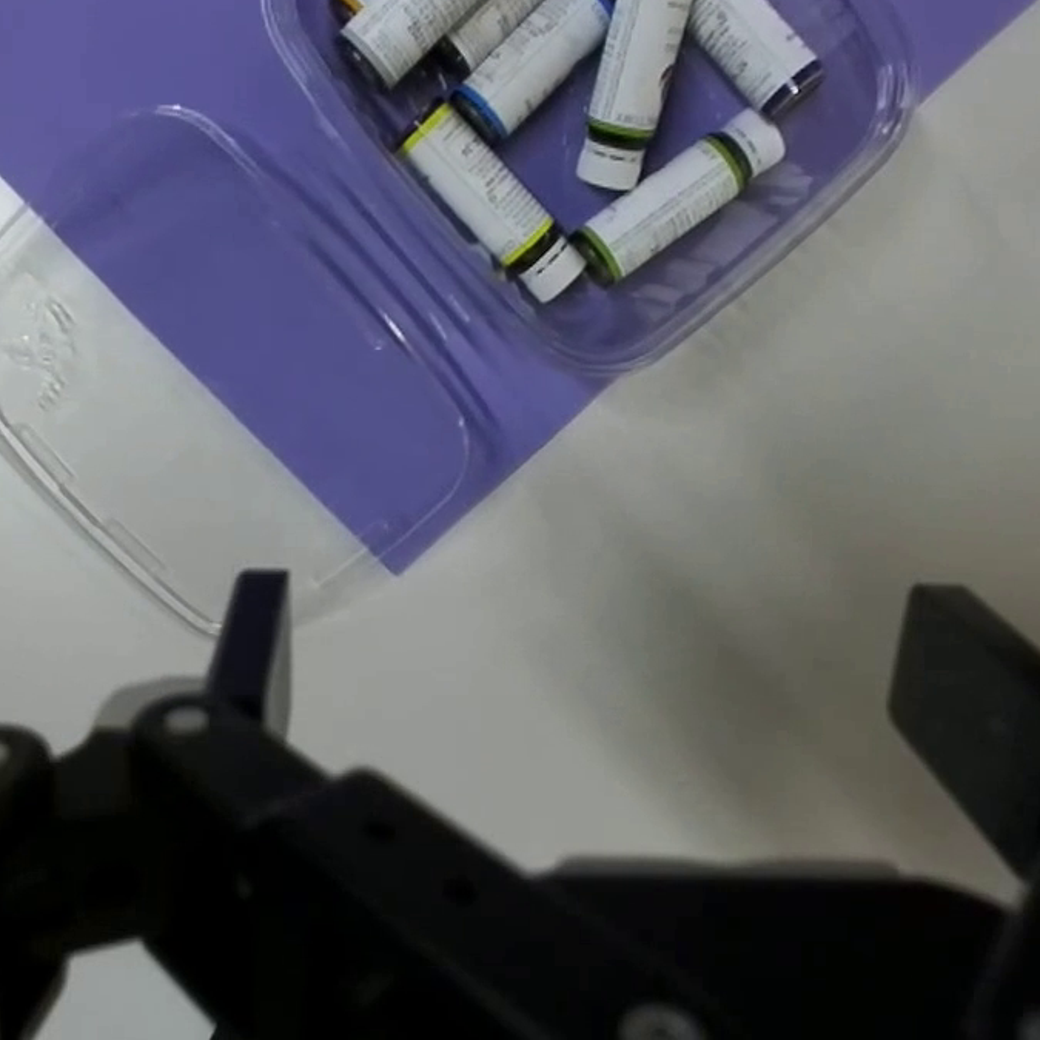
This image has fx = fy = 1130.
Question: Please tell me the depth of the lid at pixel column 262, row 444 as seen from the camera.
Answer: 42.6 cm

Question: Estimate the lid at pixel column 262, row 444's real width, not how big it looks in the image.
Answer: 19.0 cm

